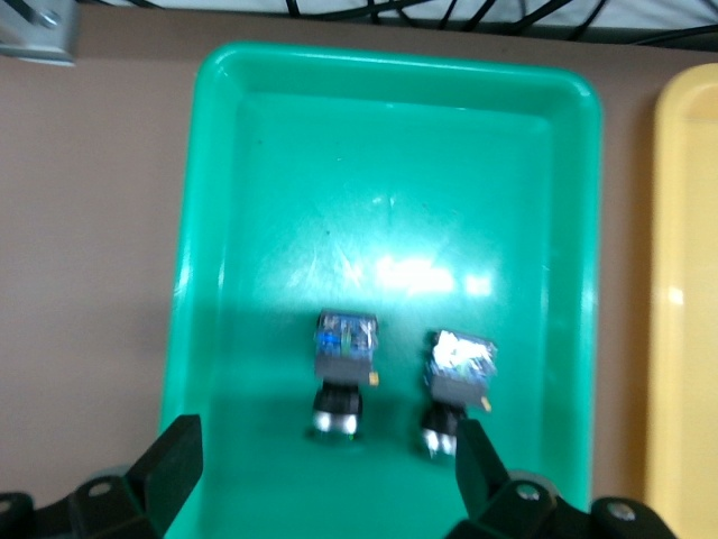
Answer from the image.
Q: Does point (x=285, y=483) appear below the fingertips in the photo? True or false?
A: True.
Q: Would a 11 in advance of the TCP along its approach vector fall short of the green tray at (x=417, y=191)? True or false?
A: False.
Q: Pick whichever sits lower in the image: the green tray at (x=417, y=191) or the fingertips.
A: The fingertips.
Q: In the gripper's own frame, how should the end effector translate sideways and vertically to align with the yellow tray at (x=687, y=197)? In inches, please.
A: 9.1 right, then 3.7 up
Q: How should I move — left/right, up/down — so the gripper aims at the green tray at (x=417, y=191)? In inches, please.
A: 1.9 right, then 3.8 up
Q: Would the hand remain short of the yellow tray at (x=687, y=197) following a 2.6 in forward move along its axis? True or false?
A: True.
